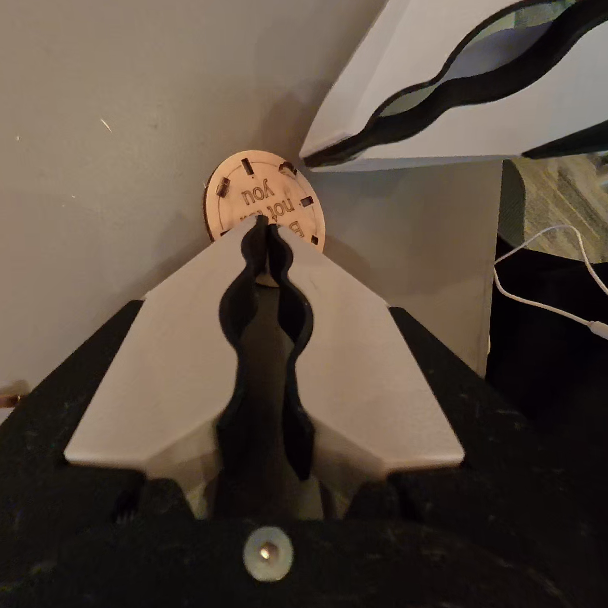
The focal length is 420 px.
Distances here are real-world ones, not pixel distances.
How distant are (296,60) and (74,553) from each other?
0.190m

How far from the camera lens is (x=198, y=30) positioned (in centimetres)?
14.8

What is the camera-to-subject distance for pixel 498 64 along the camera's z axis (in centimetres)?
12.8

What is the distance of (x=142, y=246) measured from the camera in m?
0.125

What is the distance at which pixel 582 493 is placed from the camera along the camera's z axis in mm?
184

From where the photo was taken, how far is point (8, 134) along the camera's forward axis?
0.105 metres

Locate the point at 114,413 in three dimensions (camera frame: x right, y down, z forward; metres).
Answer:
(-0.033, 0.018, 0.071)

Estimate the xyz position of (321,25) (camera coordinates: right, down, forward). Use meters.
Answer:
(0.007, -0.136, 0.192)

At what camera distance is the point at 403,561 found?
53 mm

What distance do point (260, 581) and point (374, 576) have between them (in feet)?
0.043

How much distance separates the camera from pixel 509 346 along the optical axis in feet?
0.789

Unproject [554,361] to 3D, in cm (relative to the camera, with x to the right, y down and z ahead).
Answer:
(12.3, 2.7, 22.1)

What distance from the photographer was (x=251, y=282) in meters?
0.104

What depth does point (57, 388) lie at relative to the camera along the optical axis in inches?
2.91

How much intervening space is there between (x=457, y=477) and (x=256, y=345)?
0.295 ft
